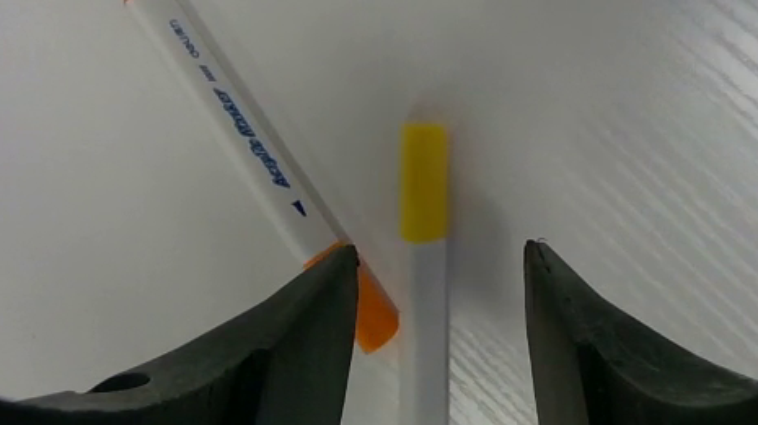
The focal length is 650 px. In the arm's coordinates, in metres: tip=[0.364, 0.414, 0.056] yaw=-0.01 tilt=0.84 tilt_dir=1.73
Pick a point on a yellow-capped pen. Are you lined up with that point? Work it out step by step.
Yellow-capped pen: at (424, 140)
Going straight down, the gripper lands at: (463, 238)
Error right in the image ≈ -0.009 m
Error up in the image ≈ 0.027 m
Image right, in the arm's axes = (cos(yaw), sin(yaw)) = (cos(-0.01), sin(-0.01)) = (1.000, -0.010)
Image up, in the arm's axes = (-sin(yaw), cos(yaw)) = (0.010, 1.000)
Move = error right × image right + error up × image up = -0.009 × (1.000, -0.010) + 0.027 × (0.010, 1.000) = (-0.009, 0.027) m
Target = tip + move = (0.364, 0.414) + (-0.009, 0.027) = (0.355, 0.441) m
Distance to move = √((-0.009)² + 0.027²) = 0.028 m
Lined up (within 0.02 m)? 0.028 ≥ 0.02, so no
